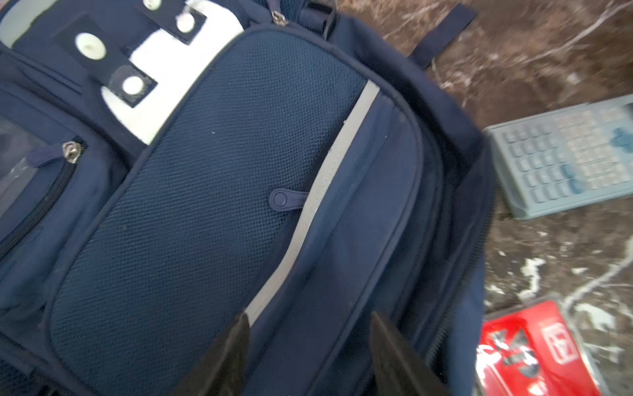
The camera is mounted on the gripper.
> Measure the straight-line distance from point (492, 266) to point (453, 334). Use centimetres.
Close to 9.9 centimetres.
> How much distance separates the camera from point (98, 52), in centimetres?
It's 15.4 centimetres away.
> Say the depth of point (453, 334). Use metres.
Close to 0.124 metres.
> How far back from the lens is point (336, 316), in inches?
Point (336, 316) sits about 5.0 inches away.
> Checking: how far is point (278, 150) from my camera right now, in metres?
That's 0.153 metres.
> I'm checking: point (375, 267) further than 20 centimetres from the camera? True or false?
false
